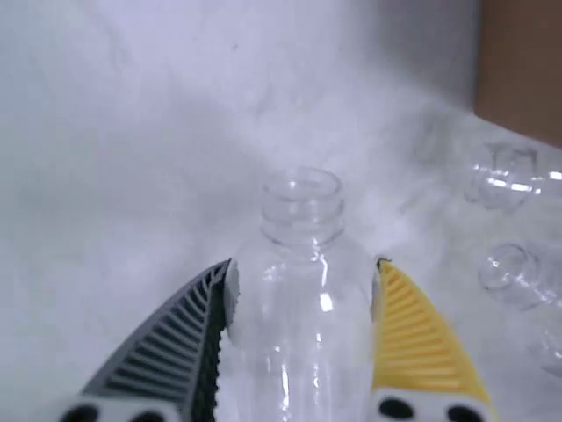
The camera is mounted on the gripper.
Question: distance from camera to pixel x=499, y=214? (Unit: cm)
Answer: The image puts pixel x=499, y=214 at a depth of 14 cm.

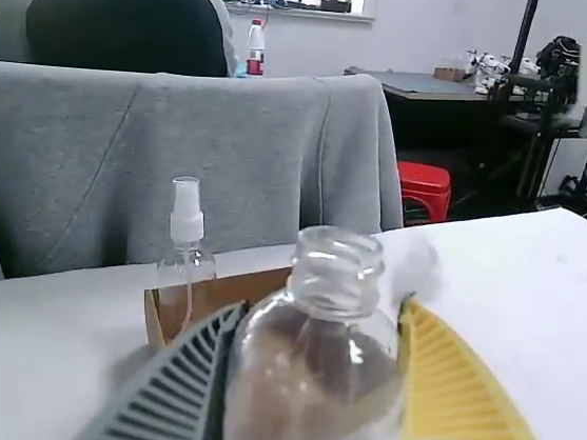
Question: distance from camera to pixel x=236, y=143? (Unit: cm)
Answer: The image puts pixel x=236, y=143 at a depth of 50 cm.

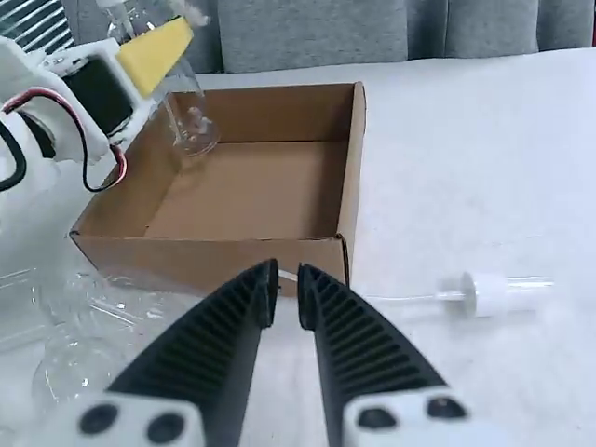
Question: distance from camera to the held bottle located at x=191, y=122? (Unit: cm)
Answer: The image puts the held bottle located at x=191, y=122 at a depth of 33 cm.

